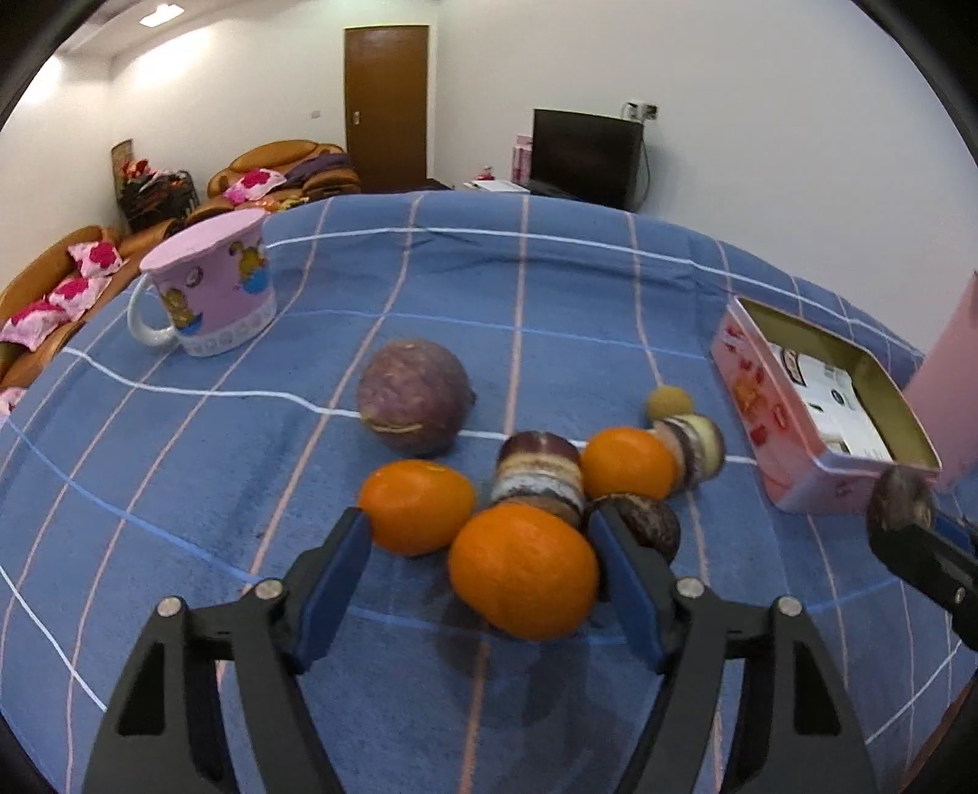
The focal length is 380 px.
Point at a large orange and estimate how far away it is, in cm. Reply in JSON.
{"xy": [522, 571], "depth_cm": 9.1}
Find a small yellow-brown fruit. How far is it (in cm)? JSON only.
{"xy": [669, 402], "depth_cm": 17.2}
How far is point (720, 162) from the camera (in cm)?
88.0
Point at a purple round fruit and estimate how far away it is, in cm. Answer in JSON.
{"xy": [412, 397], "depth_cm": 13.8}
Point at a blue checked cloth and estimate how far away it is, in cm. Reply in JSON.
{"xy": [184, 488], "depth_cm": 13.6}
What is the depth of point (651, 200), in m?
1.250
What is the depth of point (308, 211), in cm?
29.0
